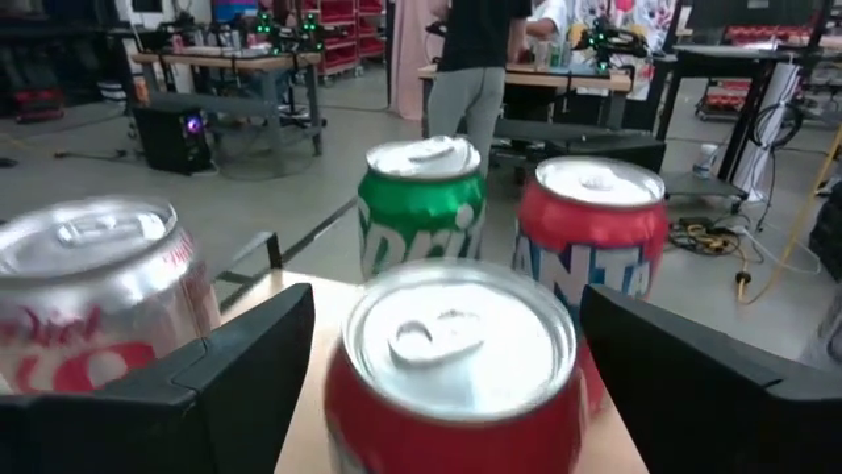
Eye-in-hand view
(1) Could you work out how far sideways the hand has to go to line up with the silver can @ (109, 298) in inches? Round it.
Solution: left by 4
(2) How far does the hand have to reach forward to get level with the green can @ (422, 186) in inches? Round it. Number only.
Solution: 4
